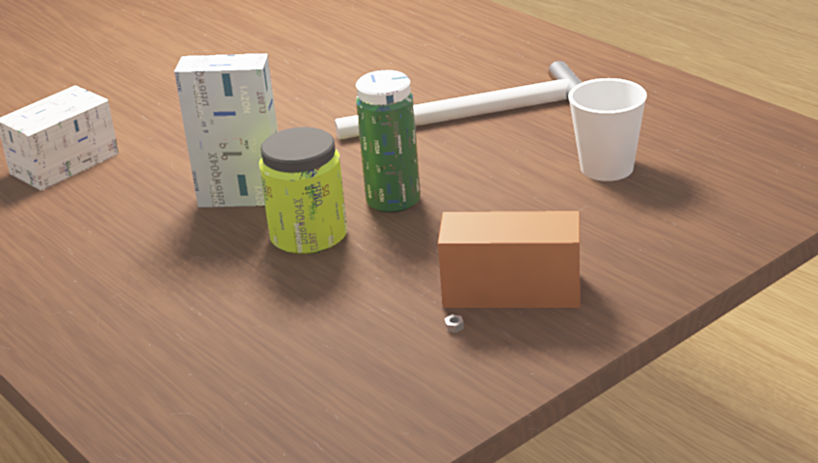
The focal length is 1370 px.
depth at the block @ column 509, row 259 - 1.31 meters
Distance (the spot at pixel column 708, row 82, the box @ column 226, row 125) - 0.63 meters
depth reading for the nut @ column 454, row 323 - 1.31 meters
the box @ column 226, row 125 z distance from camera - 1.49 meters
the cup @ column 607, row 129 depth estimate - 1.49 meters
